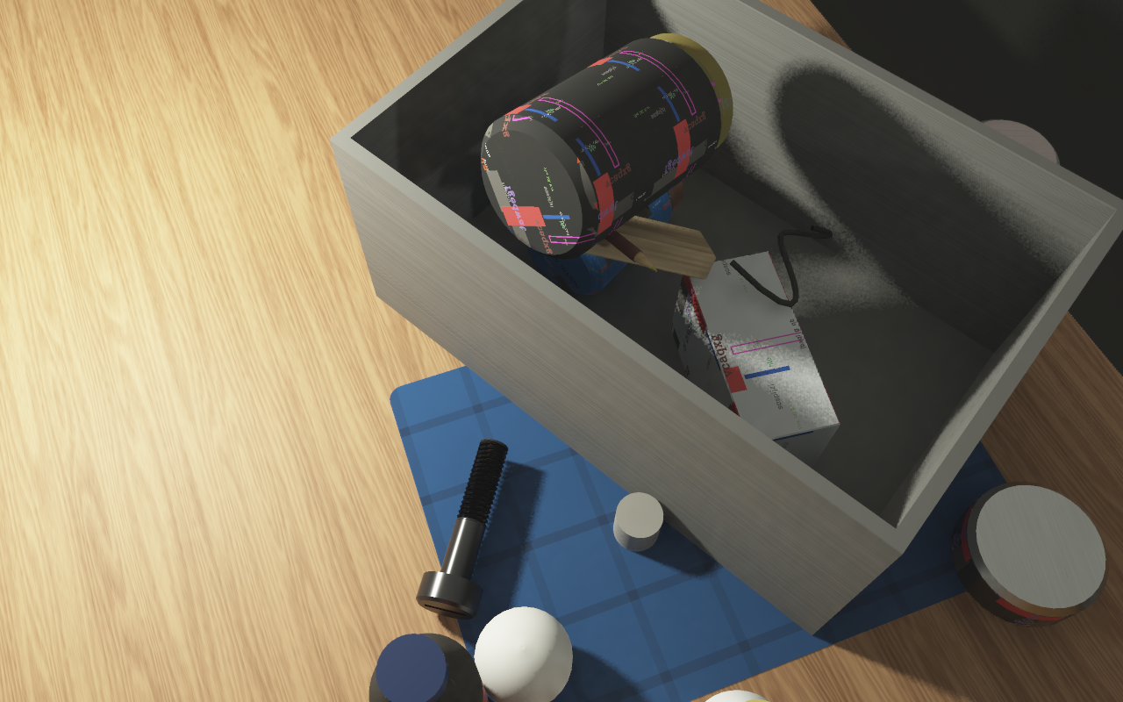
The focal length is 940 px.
Please tell me the depth of the can at x=1029, y=555 as seen from the camera. (in centimeters) Format: JSON
Answer:
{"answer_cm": 57.0}
How much distance separates the camera from the cap at x=638, y=521 (centimeters)? Format: JSON
Answer:
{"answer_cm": 58.4}
How far from point x=1009, y=22 is point x=690, y=368 (centimeters)? Format: JSON
Answer:
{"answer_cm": 67.0}
